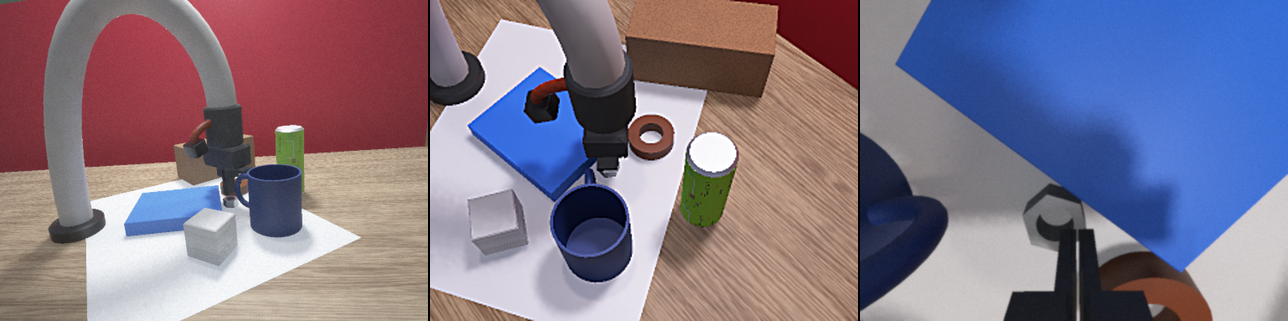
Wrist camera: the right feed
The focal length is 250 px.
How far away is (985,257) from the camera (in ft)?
0.429

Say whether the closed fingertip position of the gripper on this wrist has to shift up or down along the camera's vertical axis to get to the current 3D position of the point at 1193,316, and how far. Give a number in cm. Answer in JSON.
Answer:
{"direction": "down", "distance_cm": 3.6}

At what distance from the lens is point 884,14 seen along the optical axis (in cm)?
9.9

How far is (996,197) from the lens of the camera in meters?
0.121

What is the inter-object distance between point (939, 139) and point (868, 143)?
0.096 ft

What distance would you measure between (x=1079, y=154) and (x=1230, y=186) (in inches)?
2.30

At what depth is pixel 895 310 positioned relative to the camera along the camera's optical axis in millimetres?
140

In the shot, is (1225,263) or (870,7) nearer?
(870,7)

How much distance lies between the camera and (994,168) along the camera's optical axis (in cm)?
11.7

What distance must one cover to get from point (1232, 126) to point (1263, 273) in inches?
3.86

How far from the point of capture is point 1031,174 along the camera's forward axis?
0.118m

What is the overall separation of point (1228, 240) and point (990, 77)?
0.443 feet

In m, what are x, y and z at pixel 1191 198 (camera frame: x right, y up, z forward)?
(0.045, -0.014, 0.096)

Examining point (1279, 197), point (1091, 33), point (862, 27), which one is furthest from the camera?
point (1279, 197)

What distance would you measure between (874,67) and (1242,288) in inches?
8.20

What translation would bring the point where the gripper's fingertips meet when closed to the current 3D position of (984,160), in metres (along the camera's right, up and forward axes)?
(-0.043, 0.037, 0.010)

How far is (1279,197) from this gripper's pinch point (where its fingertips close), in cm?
10.2

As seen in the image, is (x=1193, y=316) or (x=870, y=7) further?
(x=1193, y=316)

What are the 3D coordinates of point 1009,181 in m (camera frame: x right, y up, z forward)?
(-0.031, -0.010, 0.119)

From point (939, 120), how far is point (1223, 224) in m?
0.125

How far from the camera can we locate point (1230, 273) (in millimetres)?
135

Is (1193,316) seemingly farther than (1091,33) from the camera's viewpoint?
Yes

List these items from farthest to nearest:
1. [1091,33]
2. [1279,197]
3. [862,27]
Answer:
1. [1279,197]
2. [862,27]
3. [1091,33]

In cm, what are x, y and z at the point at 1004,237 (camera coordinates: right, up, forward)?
(-3.5, -3.9, 12.8)

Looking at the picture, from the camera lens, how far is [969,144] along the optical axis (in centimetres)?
11.4

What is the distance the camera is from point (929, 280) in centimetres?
13.5

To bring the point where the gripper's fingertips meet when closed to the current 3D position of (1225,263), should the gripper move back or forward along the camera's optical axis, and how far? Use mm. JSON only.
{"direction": "forward", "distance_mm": 28}
